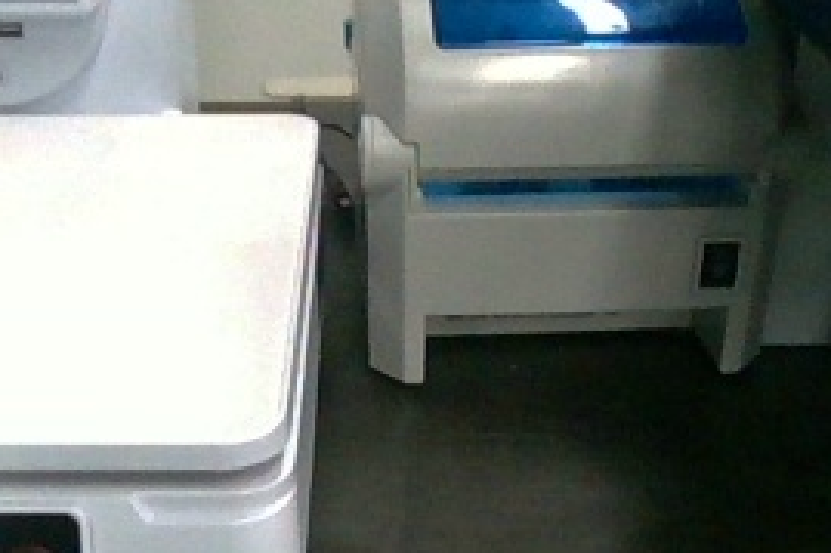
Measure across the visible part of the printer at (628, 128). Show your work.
True size ≈ 17.0 cm
Opposite edges: (357, 139), (783, 122)
Size in the image = √((783 − 357)² + (139 − 122)²) = 426 px
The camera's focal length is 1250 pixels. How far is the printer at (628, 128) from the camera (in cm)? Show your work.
Distance = focal length × true size ÷ size in the image = 1250 × 17.0 ÷ 426 = 49.9 cm
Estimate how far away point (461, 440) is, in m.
0.520
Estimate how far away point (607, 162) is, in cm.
50.0
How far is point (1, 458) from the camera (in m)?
0.356
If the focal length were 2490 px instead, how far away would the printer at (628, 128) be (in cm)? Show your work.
Distance = focal length × true size ÷ size in the image = 2490 × 17.0 ÷ 426 = 99.4 cm
